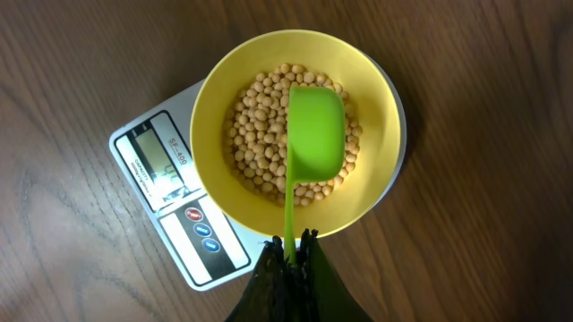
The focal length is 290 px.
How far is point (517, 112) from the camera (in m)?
0.24
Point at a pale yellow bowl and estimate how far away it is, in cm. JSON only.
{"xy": [309, 48], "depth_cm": 17.3}
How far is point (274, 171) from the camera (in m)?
0.20
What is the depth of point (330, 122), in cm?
11.7
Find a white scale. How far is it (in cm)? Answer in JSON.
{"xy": [213, 247], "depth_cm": 23.6}
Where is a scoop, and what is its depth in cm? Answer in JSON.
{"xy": [315, 157], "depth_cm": 11.6}
